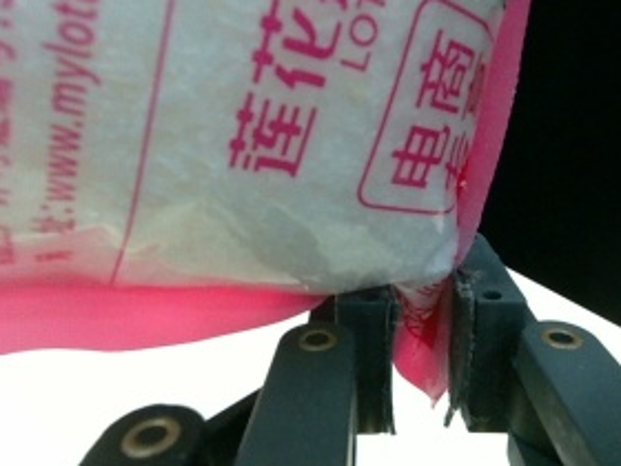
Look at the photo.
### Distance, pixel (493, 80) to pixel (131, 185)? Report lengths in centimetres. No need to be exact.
5

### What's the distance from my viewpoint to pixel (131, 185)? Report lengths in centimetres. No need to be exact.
6

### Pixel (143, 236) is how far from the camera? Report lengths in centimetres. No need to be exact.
7

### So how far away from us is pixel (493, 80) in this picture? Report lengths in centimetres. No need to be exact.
7

